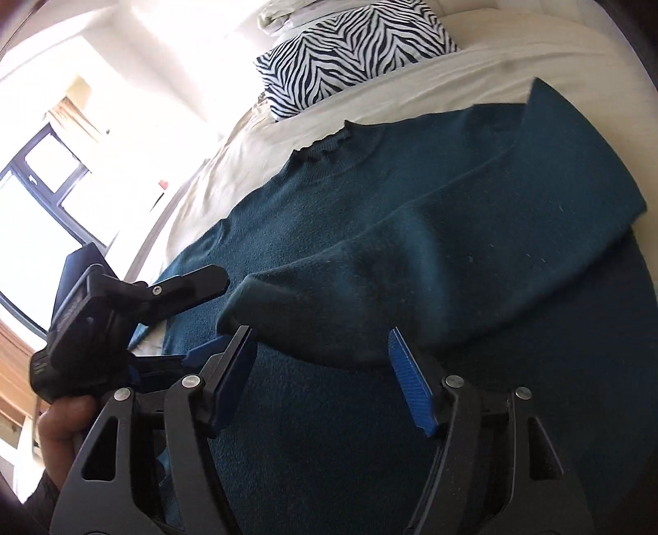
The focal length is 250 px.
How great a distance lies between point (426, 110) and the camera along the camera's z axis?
25.4 cm

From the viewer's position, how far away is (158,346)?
287mm

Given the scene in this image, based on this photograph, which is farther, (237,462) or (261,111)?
(261,111)

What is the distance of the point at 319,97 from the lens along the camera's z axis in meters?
0.59

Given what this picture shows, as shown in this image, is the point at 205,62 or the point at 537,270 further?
the point at 205,62

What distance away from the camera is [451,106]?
9.11 inches

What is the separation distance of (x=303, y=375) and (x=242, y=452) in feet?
0.24

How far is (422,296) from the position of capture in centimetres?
13.6

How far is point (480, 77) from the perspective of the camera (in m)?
0.23

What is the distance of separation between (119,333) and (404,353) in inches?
6.08

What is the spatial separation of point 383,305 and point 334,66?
2.191 ft

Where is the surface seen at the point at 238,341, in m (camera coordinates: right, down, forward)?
(-0.036, 0.032, 0.101)

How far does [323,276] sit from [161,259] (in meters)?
0.49

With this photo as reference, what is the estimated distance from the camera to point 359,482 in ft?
0.29

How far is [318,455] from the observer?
11.0 centimetres

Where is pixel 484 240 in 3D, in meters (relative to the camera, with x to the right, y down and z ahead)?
(0.097, -0.015, 0.131)

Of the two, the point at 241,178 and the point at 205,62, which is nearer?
the point at 241,178
